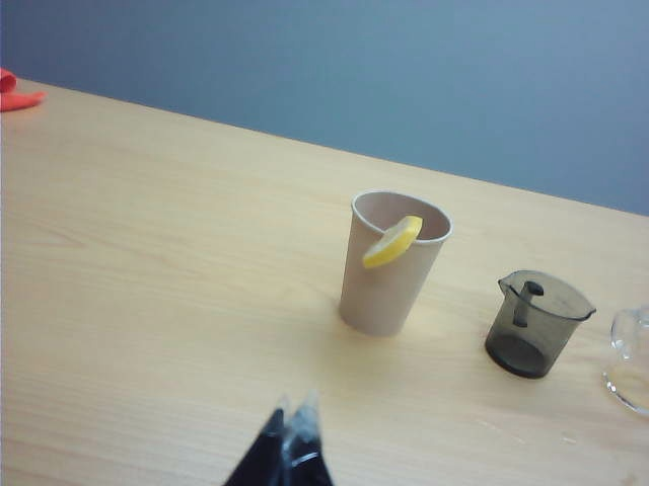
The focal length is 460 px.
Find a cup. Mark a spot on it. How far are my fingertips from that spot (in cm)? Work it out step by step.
Where the fingertips would meet: pixel (288, 428), depth ≈ 9.5 cm
Cup: pixel (377, 299), depth ≈ 32.7 cm
Ahead = object depth - fingertip depth = 32.7 - 9.5 = 23.2 cm
Right of the fingertips ≈ 4.1 cm
Down from the fingertips ≈ 0.1 cm
Distance = sqrt(ahead^2 + right^2 + down^2) = sqrt(23.2^2 + 4.1^2 + 0.1^2) = 23.6 cm
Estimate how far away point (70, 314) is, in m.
0.31
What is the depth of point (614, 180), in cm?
71.3
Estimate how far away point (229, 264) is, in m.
0.39
